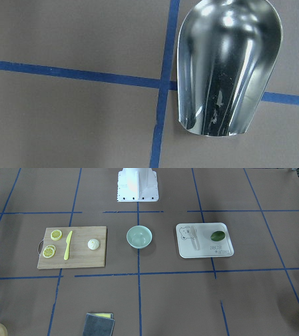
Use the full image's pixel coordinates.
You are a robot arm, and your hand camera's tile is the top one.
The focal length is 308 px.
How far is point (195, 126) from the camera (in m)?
0.318
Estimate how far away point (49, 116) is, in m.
0.340
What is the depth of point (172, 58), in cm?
33.4
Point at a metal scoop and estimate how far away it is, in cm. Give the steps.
Position in the image: (228, 64)
Edges: (182, 23), (278, 51)
Size in pixels = √((278 - 182)² + (51 - 23)²) = 100 px
True size ≈ 9.4 cm
Depth = focal length × true size / size in pixels = 308 × 9.4 / 100 = 29.0 cm
